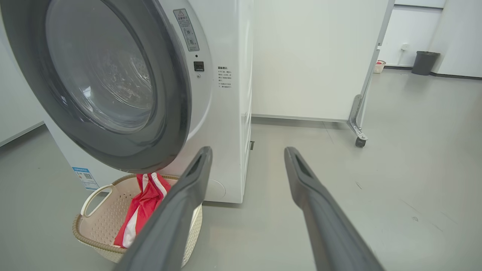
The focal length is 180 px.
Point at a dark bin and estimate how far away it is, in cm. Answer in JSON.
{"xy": [426, 58], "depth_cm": 240.1}
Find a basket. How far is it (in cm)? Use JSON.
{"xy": [96, 227], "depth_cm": 46.6}
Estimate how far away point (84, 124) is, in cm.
46.6
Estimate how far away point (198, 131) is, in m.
0.476
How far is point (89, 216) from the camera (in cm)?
45.5
